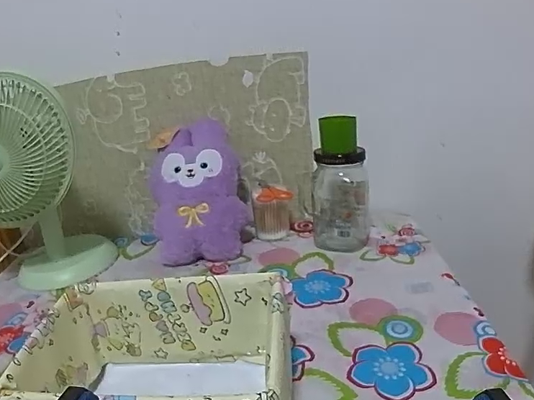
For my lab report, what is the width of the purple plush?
12.5 centimetres.
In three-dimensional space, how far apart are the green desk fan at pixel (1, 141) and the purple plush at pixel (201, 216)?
29.2 centimetres.
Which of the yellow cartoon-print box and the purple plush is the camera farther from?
The purple plush.
